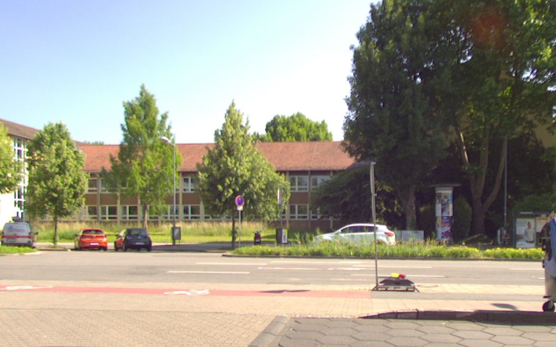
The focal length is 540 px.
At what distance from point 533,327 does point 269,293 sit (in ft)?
25.1

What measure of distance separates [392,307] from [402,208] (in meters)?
35.9

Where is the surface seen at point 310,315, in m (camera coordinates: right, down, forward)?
(0.57, 2.36, 8.97)

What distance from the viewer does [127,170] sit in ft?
171

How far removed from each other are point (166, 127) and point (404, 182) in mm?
25810

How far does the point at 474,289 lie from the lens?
1408cm

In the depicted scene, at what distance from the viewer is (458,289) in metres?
15.0

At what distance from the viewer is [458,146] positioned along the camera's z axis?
46088 millimetres

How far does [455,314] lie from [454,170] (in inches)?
1528

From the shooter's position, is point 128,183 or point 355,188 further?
point 128,183

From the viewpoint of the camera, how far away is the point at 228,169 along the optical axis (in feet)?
103

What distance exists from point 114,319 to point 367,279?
10.7m

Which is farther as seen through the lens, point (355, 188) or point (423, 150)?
point (355, 188)

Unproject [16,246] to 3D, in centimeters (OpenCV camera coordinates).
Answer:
(-1650, 451, 3409)

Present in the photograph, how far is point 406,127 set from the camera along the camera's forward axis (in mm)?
36544

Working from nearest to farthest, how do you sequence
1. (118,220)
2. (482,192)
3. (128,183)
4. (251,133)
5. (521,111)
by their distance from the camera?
(251,133)
(521,111)
(482,192)
(128,183)
(118,220)

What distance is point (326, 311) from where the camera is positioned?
371 inches

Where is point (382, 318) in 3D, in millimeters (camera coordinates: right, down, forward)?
(1695, 2273, 8419)

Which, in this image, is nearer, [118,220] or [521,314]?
[521,314]

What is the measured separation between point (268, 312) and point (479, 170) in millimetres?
40169

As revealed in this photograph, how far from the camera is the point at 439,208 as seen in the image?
3869 centimetres

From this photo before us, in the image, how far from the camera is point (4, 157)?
27.2 m

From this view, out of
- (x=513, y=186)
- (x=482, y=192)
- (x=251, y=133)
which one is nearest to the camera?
(x=251, y=133)
